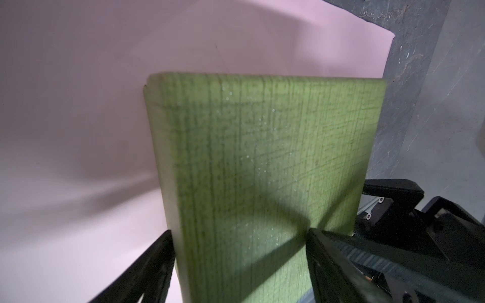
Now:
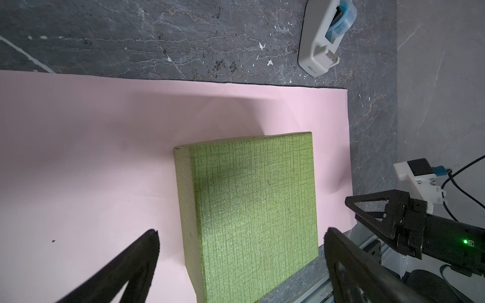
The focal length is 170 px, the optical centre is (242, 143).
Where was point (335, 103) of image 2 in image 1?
[377, 50]
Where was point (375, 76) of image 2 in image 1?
[422, 26]
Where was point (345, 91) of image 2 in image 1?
[392, 36]
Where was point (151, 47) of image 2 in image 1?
out of view
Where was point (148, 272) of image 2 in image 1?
on the gripper
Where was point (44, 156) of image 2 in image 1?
out of view
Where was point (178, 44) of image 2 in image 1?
out of view
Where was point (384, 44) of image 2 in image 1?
out of view
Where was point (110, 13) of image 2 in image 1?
out of view
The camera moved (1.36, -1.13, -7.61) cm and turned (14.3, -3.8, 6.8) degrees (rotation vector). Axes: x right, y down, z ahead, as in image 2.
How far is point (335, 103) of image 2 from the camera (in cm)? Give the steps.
Match in image 1: (377, 50)
Lens distortion: small, but non-square pixels can throw off triangulation
Depth by eye ≈ 33.2 cm
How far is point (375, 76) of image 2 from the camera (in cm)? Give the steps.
Match in image 1: (422, 26)
Lens distortion: small, but non-square pixels can throw off triangulation
Depth by eye ≈ 42.7 cm
